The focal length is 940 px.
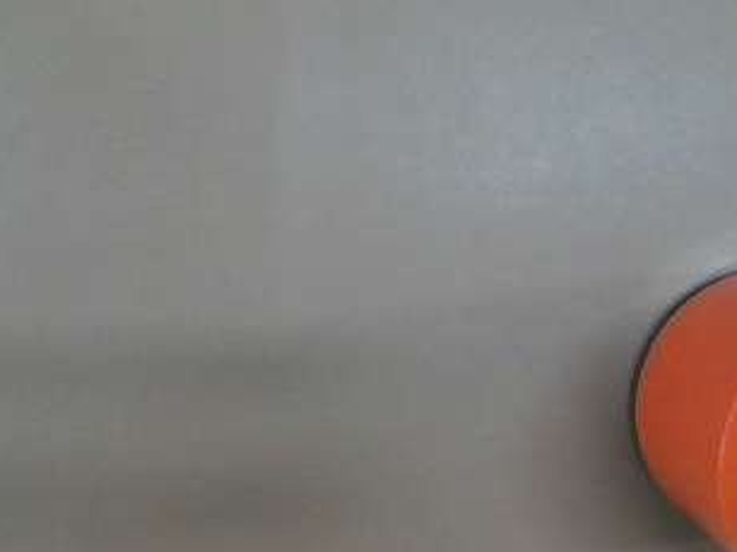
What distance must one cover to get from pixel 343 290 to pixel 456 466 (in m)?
0.144

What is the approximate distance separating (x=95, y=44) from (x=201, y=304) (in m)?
0.179

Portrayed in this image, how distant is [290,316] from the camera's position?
2.069ft

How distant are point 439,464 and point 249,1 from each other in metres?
0.328

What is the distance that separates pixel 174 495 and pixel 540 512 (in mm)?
256

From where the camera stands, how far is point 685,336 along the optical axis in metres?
0.569

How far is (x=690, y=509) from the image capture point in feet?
1.765

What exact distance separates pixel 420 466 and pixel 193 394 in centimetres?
16.3

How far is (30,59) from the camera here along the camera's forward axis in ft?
2.047

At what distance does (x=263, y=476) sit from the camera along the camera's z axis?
0.639 metres

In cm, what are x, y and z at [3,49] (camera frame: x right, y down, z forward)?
(-23.5, -14.4, 62.4)

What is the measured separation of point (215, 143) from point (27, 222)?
13.7 cm

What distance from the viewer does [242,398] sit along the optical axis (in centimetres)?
63.6

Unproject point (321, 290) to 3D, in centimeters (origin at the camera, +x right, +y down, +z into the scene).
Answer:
(-3.1, 1.1, 62.9)

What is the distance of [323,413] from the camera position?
0.635m

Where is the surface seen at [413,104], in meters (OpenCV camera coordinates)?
(0.029, -0.109, 0.618)

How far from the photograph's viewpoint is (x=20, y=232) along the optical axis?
0.632 m

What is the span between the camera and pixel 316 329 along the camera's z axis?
0.631m
